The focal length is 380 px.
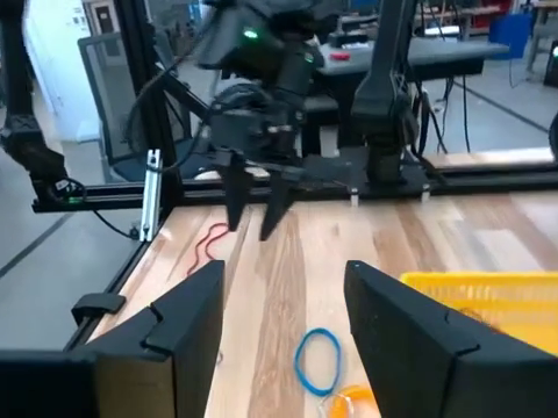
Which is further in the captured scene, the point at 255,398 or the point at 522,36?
the point at 522,36

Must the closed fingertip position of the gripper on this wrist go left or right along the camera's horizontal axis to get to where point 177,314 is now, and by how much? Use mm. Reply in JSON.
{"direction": "left", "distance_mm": 21}

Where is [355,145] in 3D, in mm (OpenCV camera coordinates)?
(199, -168, 1021)

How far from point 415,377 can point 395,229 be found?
49.0cm

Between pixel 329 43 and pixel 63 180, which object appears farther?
pixel 329 43

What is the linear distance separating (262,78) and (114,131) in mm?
1723

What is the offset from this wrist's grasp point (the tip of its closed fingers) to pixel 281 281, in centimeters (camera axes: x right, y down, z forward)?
(0.1, 6.8, 34.7)

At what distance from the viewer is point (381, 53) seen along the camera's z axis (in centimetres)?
54.2

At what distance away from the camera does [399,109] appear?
550mm

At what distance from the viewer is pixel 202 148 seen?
0.401 meters

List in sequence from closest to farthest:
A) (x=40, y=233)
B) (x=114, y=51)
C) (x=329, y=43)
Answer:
(x=329, y=43), (x=114, y=51), (x=40, y=233)

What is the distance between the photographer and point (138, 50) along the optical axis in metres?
0.533

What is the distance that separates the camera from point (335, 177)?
358mm

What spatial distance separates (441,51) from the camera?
1009 mm

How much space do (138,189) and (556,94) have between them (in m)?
5.039

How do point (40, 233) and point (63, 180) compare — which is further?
point (40, 233)

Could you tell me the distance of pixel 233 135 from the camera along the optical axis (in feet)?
1.127

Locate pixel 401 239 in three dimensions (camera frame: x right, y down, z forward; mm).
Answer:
(162, 41, 517)

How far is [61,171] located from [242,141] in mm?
500

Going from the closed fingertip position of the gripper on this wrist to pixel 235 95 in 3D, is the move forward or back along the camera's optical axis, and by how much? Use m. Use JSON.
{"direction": "forward", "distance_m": 0.242}

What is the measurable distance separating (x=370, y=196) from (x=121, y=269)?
1.273 feet

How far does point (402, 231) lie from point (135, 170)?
1566 millimetres

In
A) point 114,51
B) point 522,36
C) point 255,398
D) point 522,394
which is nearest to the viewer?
point 522,394

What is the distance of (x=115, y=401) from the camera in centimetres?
4.0

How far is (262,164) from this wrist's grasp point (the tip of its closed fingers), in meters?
0.285

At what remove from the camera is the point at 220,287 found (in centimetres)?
9.0

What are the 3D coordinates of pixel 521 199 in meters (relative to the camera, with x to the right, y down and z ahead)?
(0.358, -0.015, 0.588)
